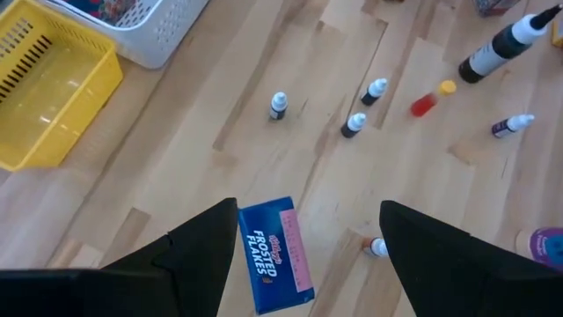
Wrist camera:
Query: Tell me the sideways offset of the blue cereal box near (274, 255) relative to the end effector. Tell me briefly.
Result: My estimate is 16 millimetres to the left.
Query: Distance from the jaw tips to the blue cereal box near (274, 255) along the approach axis? Tell me briefly.
Result: About 61 millimetres, forward only.
